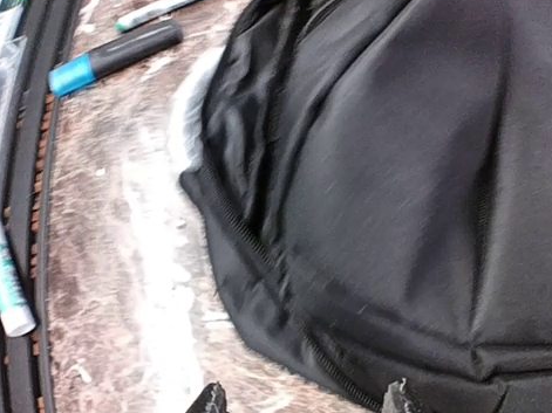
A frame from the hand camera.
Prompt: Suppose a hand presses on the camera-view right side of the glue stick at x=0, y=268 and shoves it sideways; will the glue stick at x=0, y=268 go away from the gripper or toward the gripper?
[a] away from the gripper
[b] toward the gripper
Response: a

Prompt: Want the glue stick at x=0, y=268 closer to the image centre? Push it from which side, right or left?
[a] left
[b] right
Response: a

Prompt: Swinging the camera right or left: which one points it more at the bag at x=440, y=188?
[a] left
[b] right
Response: b

